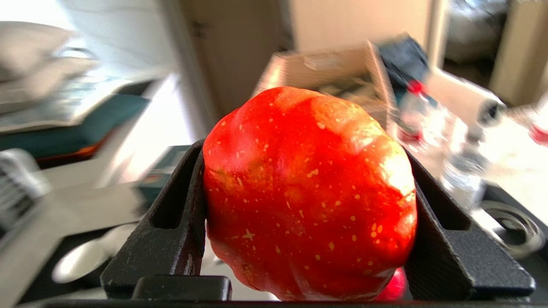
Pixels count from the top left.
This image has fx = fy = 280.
Q1. Based on this photo, what's the distance between the spot at pixel (510, 238) and the spot at pixel (322, 83)?
Options: 25.3 cm | 59.6 cm | 38.9 cm
A1. 59.6 cm

Q2. Based on this photo, what's the distance between the spot at pixel (45, 221) and the spot at pixel (288, 76)?
Options: 155.4 cm | 52.4 cm | 90.2 cm
A2. 90.2 cm

Q3. Based on this photo, what's the distance between the spot at pixel (517, 229) and the spot at pixel (511, 222)?
Options: 8.1 cm | 3.8 cm | 1.8 cm
A3. 1.8 cm

Q4. Out of the spot at pixel (30, 250) and the spot at pixel (517, 229), which one is the farther away?
Options: the spot at pixel (30, 250) | the spot at pixel (517, 229)
A4. the spot at pixel (30, 250)

Q5. Estimate how far from the lens the spot at pixel (510, 238) is.
Options: 104.5 cm | 52.0 cm
A5. 52.0 cm

Q6. Report the depth value at the spot at pixel (511, 222).
Options: 216.6 cm | 54.2 cm | 108.3 cm | 432.9 cm
A6. 54.2 cm

Q7. Work out how far the spot at pixel (322, 83) is from the camera's viewpoint.
Options: 327.4 cm | 168.7 cm | 86.9 cm
A7. 86.9 cm

